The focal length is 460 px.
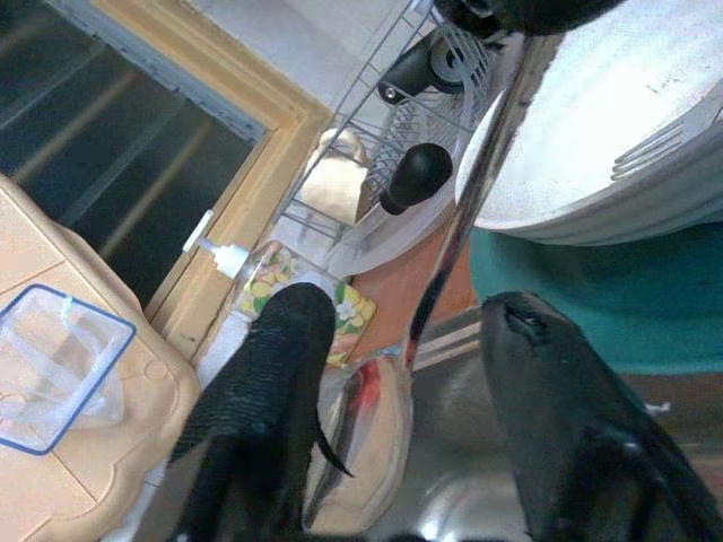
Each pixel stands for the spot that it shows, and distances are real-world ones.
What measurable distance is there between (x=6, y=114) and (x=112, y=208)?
0.17 m

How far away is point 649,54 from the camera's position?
0.20 metres

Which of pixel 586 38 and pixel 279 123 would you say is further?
pixel 279 123

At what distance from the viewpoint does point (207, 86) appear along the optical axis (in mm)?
686

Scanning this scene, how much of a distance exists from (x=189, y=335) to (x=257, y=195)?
20.4cm

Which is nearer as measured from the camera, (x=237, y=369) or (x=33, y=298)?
(x=237, y=369)

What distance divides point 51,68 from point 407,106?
18.74 inches

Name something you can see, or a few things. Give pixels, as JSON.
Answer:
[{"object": "fork", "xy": [667, 136]}]

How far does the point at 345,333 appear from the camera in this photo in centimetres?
42.3

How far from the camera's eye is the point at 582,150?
21.9 centimetres

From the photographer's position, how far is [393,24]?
0.74m

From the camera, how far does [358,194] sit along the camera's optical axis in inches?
19.94

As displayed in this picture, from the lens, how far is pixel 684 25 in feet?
0.64

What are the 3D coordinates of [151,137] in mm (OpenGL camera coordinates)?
(-294, 191, -628)

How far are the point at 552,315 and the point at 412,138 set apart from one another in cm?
53.3

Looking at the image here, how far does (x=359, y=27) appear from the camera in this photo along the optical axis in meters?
0.76

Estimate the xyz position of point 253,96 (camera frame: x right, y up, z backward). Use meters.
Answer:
(-0.170, 0.274, -0.696)

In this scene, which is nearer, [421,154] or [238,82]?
[421,154]
